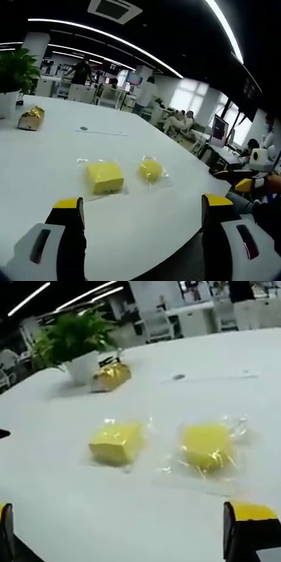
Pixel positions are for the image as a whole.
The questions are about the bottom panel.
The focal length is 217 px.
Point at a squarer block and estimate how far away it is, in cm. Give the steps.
Location: (116, 442)
Edge pixels: (89, 444), (142, 444)
Size in pixels = 142 - 89 = 53 px
Real size ≈ 10.1 cm
Distance from the camera = focal length × real size / size in pixels = 217 × 10.1 / 53 = 41.4 cm
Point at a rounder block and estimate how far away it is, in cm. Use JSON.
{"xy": [206, 446], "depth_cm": 29.6}
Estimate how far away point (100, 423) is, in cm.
56.8
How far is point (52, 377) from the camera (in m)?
1.470
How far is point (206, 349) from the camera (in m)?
0.838
